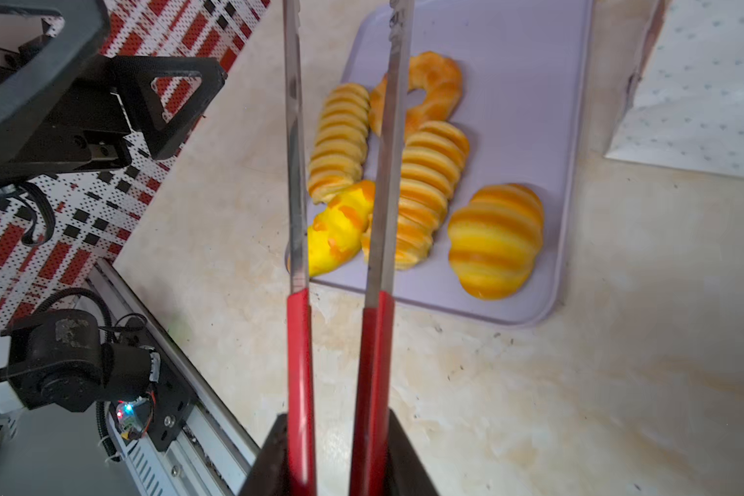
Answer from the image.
A stop to keep the yellow bun near (434, 76) from being shoved away by the gripper should go on which side of the yellow bun near (434, 76), left or right, in the camera's view?

Right

To make more packing room between the gripper and the yellow bun near (434, 76), which direction should the yellow bun near (434, 76) be pushed, as seen from the camera, right or left?

Right

